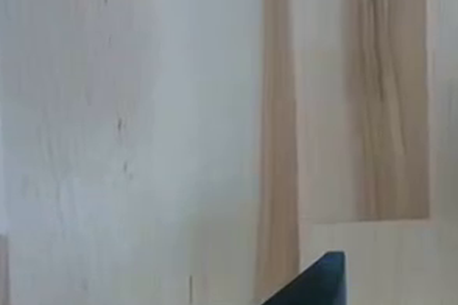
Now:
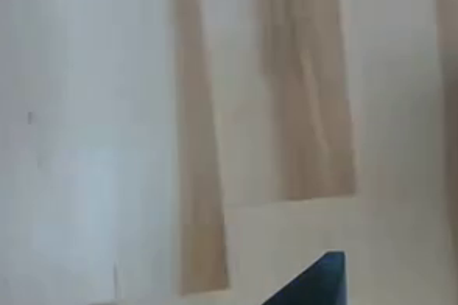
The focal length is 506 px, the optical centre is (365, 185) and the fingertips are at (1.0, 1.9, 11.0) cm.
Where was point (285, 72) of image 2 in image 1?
[368, 93]
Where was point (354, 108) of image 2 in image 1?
[433, 131]
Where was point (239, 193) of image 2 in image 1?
[315, 210]
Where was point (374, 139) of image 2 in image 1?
[450, 164]
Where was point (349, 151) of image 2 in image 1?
[425, 175]
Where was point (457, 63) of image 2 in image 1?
out of view
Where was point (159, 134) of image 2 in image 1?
[242, 147]
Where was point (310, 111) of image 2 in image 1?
[390, 133]
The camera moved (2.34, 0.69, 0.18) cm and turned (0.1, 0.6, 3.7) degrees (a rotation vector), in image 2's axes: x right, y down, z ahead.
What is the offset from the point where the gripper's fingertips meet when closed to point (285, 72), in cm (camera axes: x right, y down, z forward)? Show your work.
Match in image 1: (368, 93)
Lens distortion: small
Corrected for the turn = (368, 93) rotated by (-0.1, -0.6, -3.7) degrees = (357, 94)
Disparity in x = 357 - 285 = 72 px
Pixels from centre = 357 - 365 = -8 px
Depth = (focal length × move right - pixels from centre × move ahead) / disparity = (506 × 2.34 - (-8) × 0.18) / 72 = (1184.04 - (-1.44)) / 72 = 1185.48 / 72 = 16.5 cm
Right of the camera = (x - centre x) × depth / focal length = (285 - 365) × 16.5 / 506 = -2.6 cm
Down from the camera = (y - centre y) × depth / focal length = (72 - 185) × 16.5 / 506 = -3.7 cm
From the fingertips = (right, down, depth) - fingertips = (-2.6, -3.7, 16.5) - (1.0, 1.9, 11.0) = (-3.6, -5.6, 5.5) cm
Between the fingers? no
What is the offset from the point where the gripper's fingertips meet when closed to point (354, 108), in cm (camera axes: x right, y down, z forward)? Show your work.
Match in image 1: (433, 131)
Lens distortion: small
Corrected for the turn = (433, 131) rotated by (-0.1, -0.6, -3.7) degrees = (424, 128)
Disparity in x = 424 - 354 = 70 px
Pixels from centre = 424 - 365 = 59 px
Depth = (focal length × move right - pixels from centre × move ahead) / disparity = (506 × 2.34 - 59 × 0.18) / 70 = (1184.04 - 10.62) / 70 = 1173.42 / 70 = 16.8 cm
Right of the camera = (x - centre x) × depth / focal length = (354 - 365) × 16.8 / 506 = -0.4 cm
Down from the camera = (y - centre y) × depth / focal length = (108 - 185) × 16.8 / 506 = -2.6 cm
From the fingertips = (right, down, depth) - fingertips = (-0.4, -2.6, 16.8) - (1.0, 1.9, 11.0) = (-1.4, -4.5, 5.8) cm
Between the fingers? no
